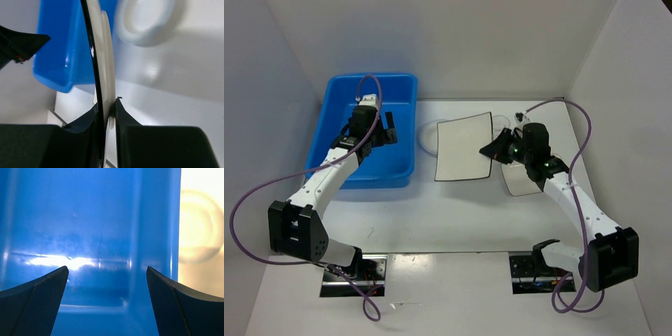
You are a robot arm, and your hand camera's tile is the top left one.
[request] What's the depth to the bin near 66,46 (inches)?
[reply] 26.8 in.
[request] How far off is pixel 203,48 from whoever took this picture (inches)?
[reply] 10.8 in.
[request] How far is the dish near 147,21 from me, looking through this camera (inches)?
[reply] 14.3 in.
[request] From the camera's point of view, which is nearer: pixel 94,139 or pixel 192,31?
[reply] Pixel 94,139.
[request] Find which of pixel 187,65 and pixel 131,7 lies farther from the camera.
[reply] Pixel 131,7.
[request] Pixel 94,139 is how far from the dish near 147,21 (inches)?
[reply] 14.2 in.
